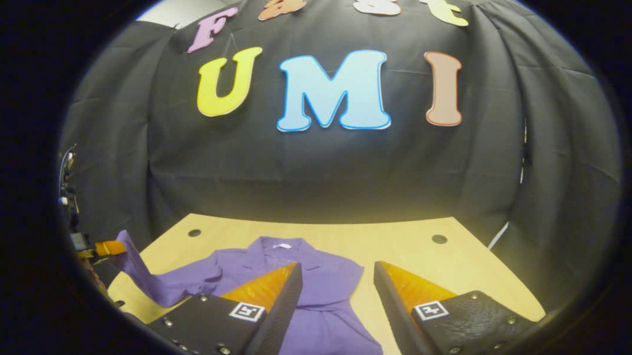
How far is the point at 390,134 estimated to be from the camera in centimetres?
54.2

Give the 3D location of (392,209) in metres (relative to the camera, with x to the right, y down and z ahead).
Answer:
(0.269, 0.129, 0.621)

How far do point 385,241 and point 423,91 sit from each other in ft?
1.842

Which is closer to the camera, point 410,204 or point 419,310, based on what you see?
point 419,310

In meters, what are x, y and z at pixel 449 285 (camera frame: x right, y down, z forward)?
(0.301, 0.293, 0.290)

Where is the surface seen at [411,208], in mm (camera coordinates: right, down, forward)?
(342, 129, 612)

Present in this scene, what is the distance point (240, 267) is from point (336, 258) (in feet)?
0.811

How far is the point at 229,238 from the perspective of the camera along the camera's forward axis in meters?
0.565

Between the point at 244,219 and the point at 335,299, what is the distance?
533 millimetres

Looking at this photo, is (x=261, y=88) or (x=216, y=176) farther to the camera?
(x=216, y=176)

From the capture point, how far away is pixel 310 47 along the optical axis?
51.9cm

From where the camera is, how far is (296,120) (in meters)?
0.580

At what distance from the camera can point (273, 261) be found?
444 millimetres

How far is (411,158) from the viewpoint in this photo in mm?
559

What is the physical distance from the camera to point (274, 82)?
1.871ft

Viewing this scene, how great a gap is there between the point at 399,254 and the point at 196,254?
2.004ft

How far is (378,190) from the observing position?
1.988ft

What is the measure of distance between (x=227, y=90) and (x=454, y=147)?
0.872 m

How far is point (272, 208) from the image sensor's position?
26.86 inches

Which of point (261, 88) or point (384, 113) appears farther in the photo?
point (261, 88)

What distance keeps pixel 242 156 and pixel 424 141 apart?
63.0 centimetres
